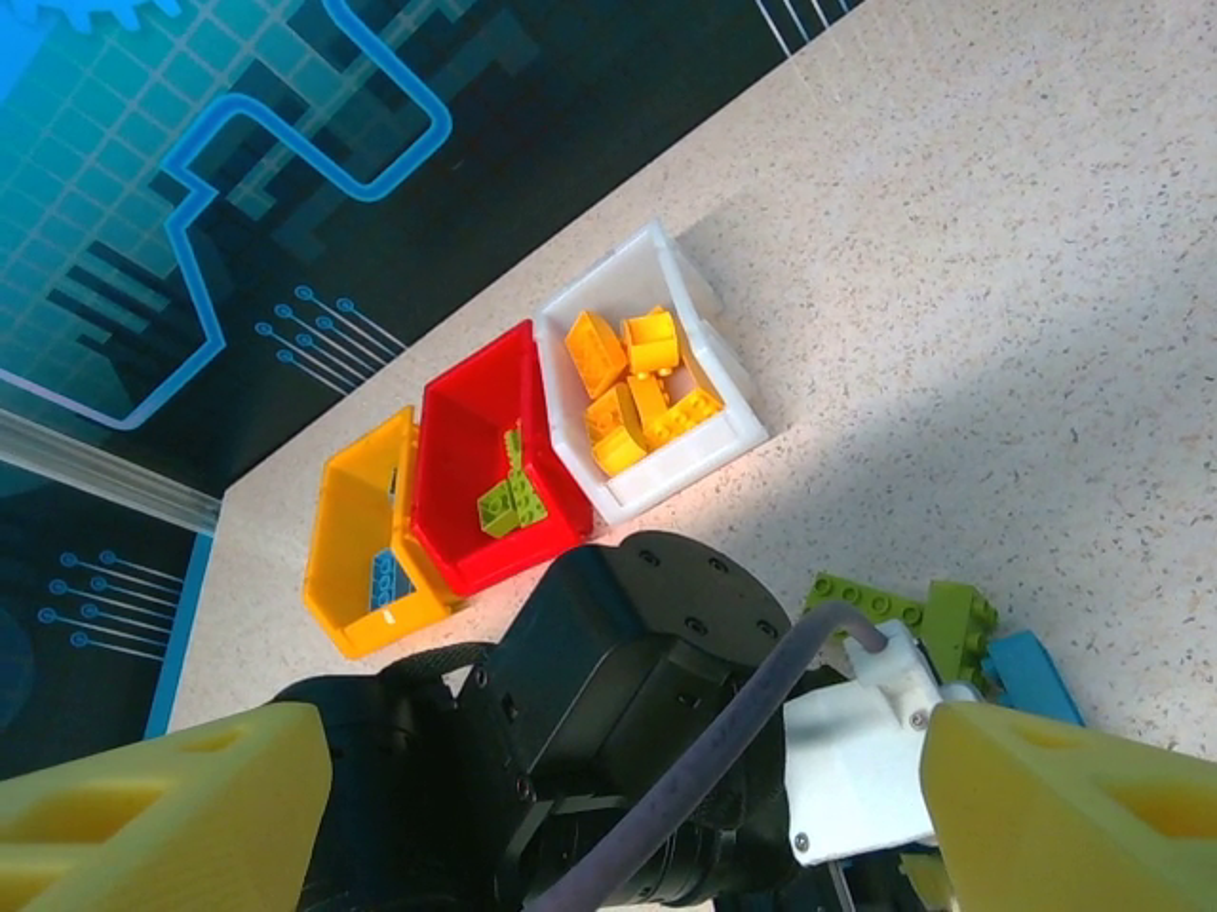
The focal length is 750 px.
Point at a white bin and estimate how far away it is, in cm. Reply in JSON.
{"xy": [649, 270], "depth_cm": 54.4}
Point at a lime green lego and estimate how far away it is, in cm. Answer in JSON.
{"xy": [497, 508], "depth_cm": 58.3}
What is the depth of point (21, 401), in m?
0.872
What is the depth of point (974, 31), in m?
0.522
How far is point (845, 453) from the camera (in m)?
0.438
